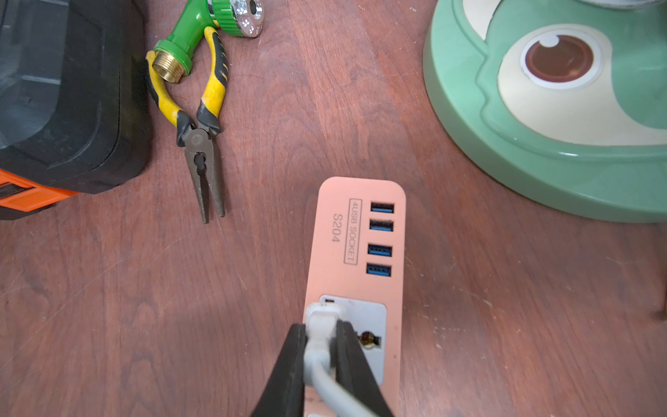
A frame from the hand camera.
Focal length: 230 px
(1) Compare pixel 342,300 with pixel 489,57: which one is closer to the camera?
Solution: pixel 342,300
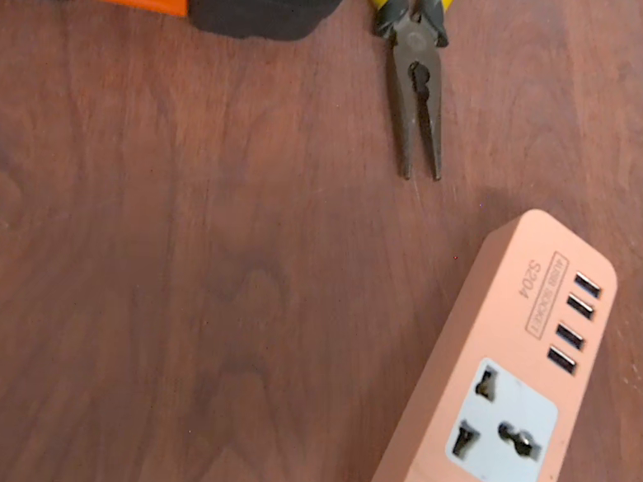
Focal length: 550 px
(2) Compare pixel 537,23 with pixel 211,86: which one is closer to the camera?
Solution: pixel 211,86
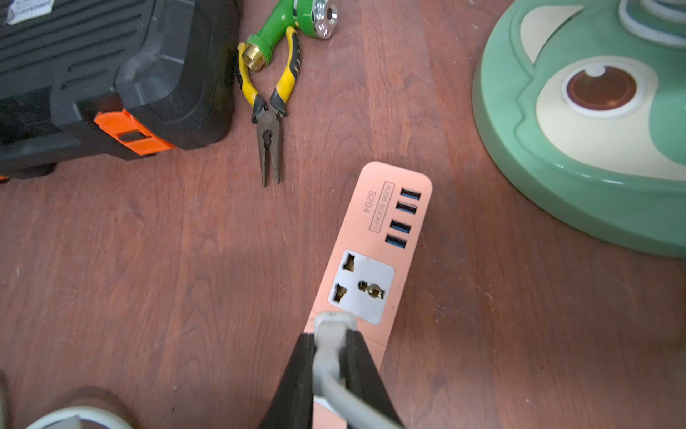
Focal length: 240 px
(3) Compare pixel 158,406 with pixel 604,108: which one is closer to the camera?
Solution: pixel 604,108
